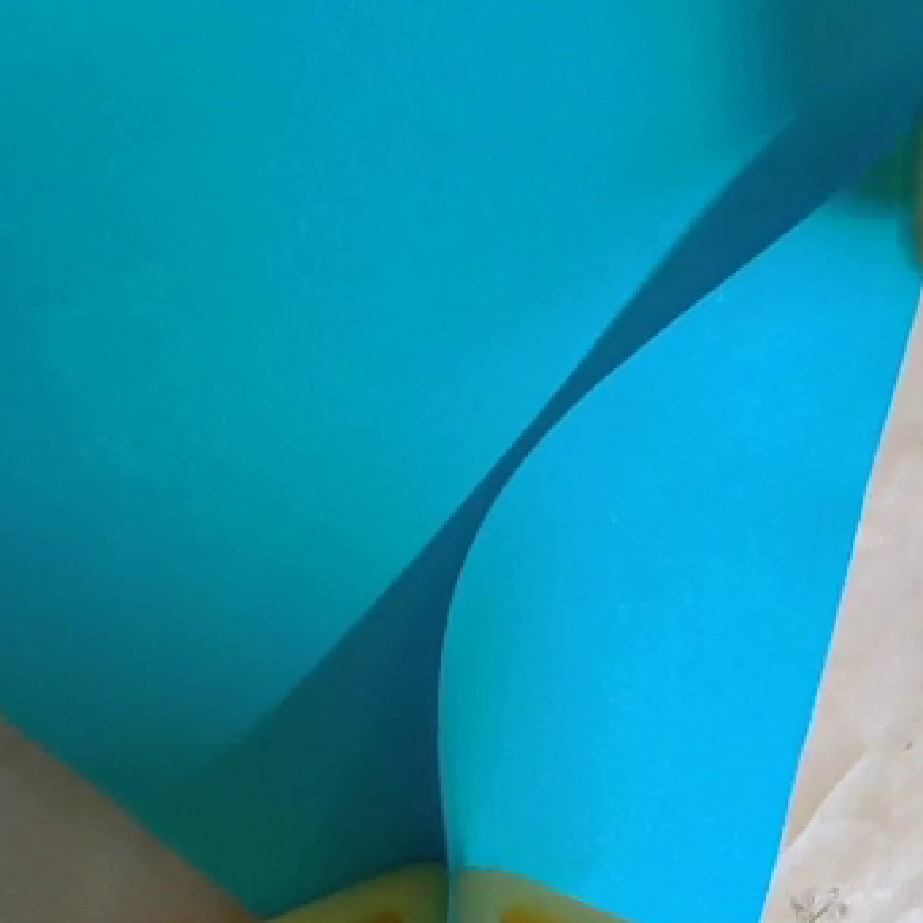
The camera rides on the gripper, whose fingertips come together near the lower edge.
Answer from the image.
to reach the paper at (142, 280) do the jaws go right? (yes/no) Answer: no
